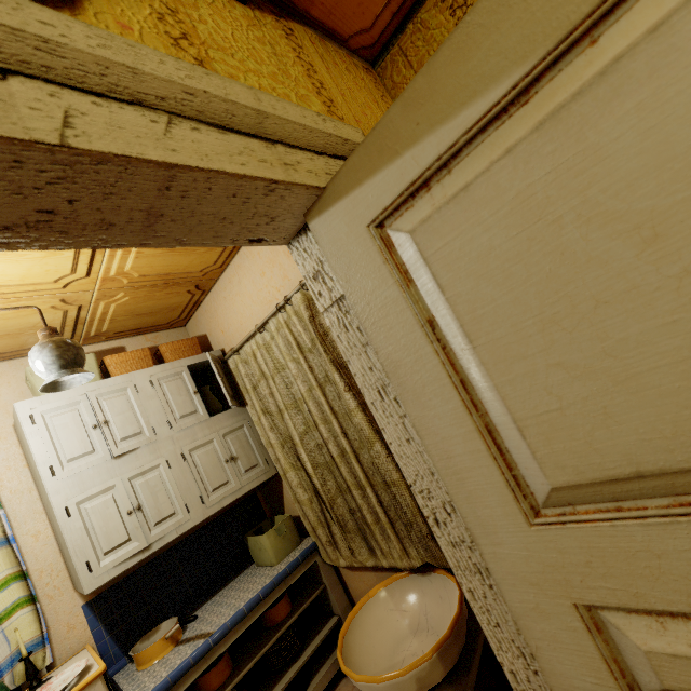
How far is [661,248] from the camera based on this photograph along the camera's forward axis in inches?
18.3

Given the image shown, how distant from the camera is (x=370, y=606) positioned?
2.01 m

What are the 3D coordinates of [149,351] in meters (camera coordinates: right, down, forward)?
(-1.49, 0.05, 2.63)

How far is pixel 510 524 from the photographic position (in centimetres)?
70

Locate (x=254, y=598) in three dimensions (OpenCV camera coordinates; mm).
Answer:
(-563, 1562, 2131)

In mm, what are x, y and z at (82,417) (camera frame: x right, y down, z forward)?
(-1613, 440, 2119)

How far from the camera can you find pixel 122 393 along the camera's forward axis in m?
2.30

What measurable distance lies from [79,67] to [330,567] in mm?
2913

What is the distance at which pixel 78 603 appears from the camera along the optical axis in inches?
83.1

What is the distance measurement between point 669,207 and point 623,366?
22 cm

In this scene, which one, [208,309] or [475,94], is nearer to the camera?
[475,94]

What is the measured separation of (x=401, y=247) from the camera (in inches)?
28.6

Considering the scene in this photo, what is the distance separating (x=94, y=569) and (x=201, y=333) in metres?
1.82

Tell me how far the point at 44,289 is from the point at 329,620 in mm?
2819

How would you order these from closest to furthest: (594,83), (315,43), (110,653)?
(594,83)
(315,43)
(110,653)

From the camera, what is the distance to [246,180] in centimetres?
65

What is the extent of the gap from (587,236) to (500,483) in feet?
1.55

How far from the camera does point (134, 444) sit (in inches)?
86.9

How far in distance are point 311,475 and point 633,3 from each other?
7.61ft

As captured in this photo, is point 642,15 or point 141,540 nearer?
point 642,15

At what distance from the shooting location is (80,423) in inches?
82.1

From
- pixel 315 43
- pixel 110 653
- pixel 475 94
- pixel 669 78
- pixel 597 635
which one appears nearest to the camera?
pixel 669 78

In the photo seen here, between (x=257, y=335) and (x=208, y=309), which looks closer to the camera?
(x=257, y=335)
